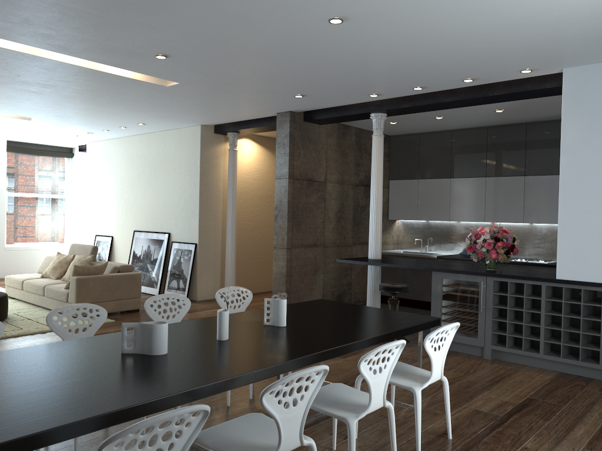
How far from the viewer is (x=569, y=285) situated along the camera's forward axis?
200 inches

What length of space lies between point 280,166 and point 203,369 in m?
5.27

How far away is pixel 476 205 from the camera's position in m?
8.41

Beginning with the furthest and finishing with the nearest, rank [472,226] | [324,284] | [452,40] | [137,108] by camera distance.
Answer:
[472,226]
[324,284]
[137,108]
[452,40]

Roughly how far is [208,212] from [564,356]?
19.3 feet

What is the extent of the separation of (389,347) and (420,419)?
69 centimetres

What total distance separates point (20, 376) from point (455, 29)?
3767 mm

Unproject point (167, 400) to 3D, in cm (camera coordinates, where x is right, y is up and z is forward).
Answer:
(-56, -73, 217)

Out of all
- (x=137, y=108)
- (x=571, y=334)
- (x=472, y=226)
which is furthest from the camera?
(x=472, y=226)

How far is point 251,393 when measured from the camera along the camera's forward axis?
422 cm

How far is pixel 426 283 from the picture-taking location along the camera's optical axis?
28.0 feet

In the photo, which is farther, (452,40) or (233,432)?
(452,40)

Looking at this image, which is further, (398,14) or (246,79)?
(246,79)

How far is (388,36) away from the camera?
4314 millimetres

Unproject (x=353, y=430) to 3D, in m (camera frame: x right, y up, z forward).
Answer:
(0.27, -1.07, 2.71)

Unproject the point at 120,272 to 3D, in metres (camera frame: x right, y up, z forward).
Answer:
(-2.69, -0.70, 7.77)

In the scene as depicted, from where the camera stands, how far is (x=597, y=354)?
5192mm

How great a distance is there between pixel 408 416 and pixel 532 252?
5.20m

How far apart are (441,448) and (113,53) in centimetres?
439

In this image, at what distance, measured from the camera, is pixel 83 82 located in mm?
6100

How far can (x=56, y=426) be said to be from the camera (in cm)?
183

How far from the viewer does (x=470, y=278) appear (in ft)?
18.8

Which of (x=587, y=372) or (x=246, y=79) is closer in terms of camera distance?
(x=587, y=372)
